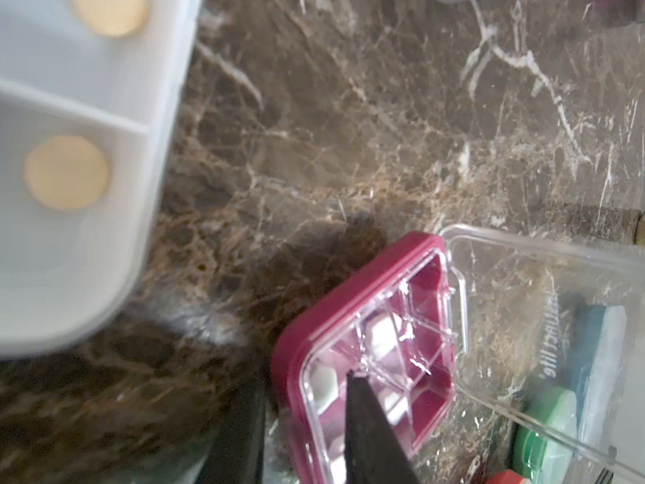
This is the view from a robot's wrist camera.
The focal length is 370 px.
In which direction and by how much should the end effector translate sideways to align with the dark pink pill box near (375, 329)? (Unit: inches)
Best guess: 0.9 inches right.
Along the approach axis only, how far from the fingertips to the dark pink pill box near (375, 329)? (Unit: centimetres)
2.2 centimetres or so.
